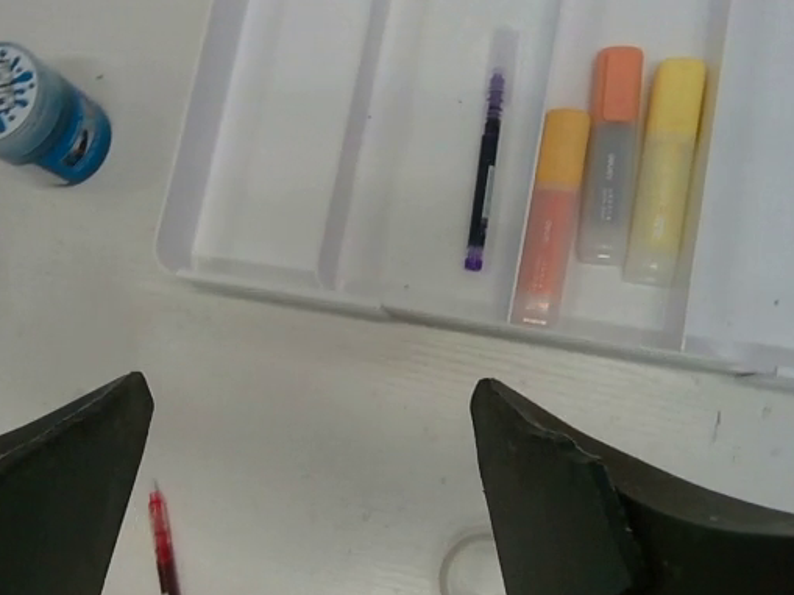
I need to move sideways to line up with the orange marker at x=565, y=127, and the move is 12.6 centimeters to the right.
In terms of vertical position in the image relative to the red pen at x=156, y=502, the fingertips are further up.
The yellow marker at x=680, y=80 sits 31.1 centimeters from the camera.
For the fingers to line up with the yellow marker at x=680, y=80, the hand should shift 18.2 centimeters to the right.
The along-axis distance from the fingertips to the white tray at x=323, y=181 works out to 21.7 centimeters.
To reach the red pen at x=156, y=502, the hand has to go left.
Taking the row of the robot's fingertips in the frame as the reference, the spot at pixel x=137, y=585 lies below it.
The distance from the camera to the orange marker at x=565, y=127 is 32.0 centimeters.
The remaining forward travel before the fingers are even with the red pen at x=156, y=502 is 6.6 centimeters.
